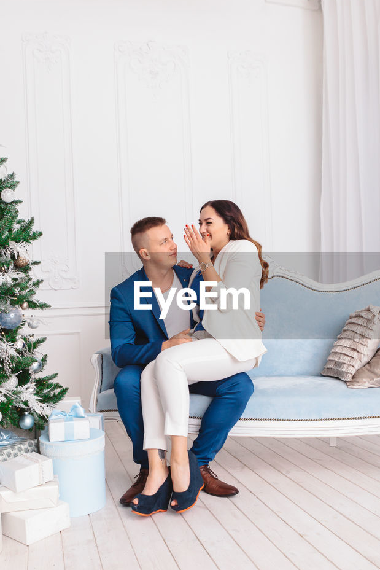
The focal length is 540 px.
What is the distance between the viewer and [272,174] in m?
4.13

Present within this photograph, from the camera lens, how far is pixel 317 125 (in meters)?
4.23

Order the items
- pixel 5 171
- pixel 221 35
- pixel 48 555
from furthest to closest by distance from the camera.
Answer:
pixel 221 35
pixel 5 171
pixel 48 555

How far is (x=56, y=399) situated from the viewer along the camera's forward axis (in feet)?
7.48

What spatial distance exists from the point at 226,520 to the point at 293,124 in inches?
123

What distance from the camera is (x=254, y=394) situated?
2317mm

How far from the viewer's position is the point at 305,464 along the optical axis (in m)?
2.61

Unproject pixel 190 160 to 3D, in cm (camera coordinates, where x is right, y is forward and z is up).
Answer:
(0, 393, 90)

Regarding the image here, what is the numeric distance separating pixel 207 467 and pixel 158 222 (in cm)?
110

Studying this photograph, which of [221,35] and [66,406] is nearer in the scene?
[66,406]

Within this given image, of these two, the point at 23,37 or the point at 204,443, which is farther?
the point at 23,37

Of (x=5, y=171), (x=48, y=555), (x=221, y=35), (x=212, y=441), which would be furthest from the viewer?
(x=221, y=35)

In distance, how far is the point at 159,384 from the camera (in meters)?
2.10

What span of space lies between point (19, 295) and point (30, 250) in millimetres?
1424

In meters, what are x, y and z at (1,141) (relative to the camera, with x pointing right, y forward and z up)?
(-1.26, 3.59, 0.96)

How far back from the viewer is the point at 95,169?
3.73m

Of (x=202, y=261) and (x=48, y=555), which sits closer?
(x=48, y=555)

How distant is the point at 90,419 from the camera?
7.23 ft

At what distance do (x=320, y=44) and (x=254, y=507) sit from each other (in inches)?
140

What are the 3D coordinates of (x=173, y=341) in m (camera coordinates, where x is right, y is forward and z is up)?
(-0.07, 2.30, -0.24)

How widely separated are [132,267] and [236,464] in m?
1.65

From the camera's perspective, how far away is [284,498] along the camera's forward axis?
2.18m

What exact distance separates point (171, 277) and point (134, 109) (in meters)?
1.76
